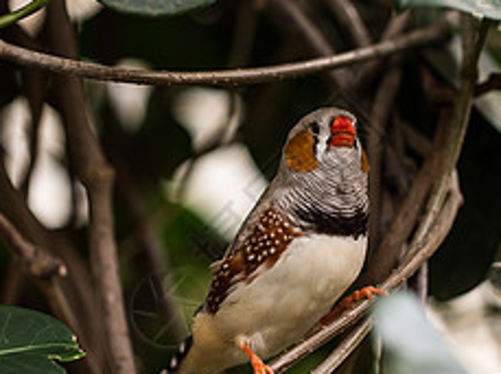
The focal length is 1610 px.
1. I'm wondering whether the bird is less wide than 7cm. Reply YES or NO.
YES
2. Find the distance between the bird and the camera. Reply in plain English.
Judging by eye, the bird is 45.7cm from the camera.
